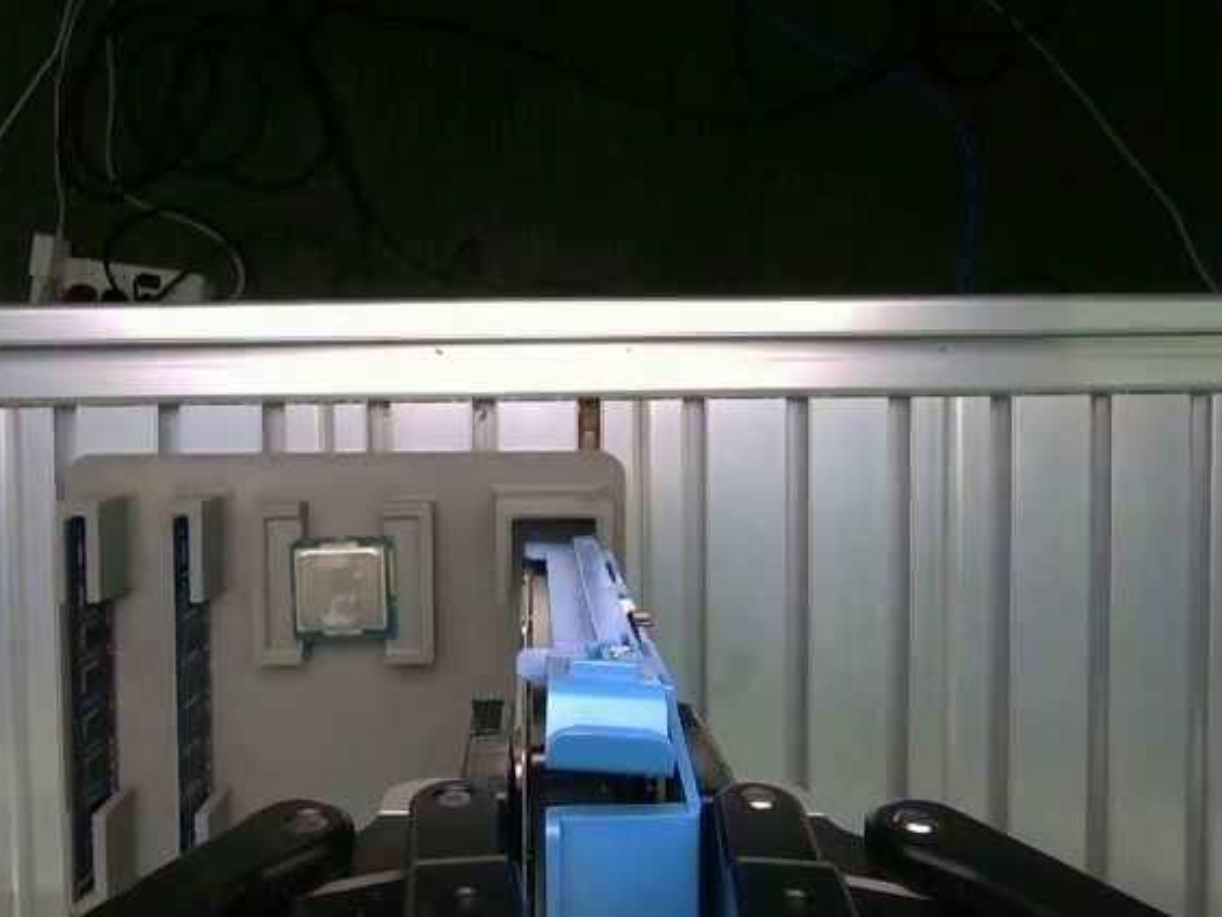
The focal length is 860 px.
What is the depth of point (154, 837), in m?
0.317
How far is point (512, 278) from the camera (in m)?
1.158
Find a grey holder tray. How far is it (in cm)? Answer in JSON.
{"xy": [345, 493], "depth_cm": 31.5}
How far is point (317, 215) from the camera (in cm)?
115.4
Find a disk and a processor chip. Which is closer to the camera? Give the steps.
Disk: pixel (583, 625), depth ≈ 17.5 cm
Processor chip: pixel (341, 588), depth ≈ 30.6 cm
Compare the depths: 17.5 < 30.6
Answer: disk
